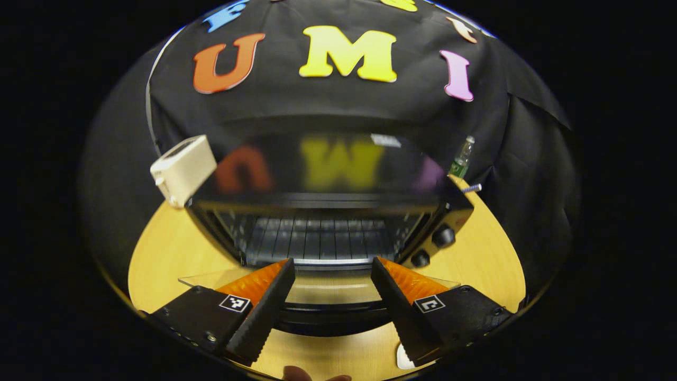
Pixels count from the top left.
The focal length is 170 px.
The image puts the bottle located at (463, 157) at a depth of 16.0 inches.
The image puts the electric oven located at (328, 211) at a depth of 5.3 inches.
Taking the spot at (354, 151) as the reference, the spot at (442, 122) is farther away by 12.3 inches.
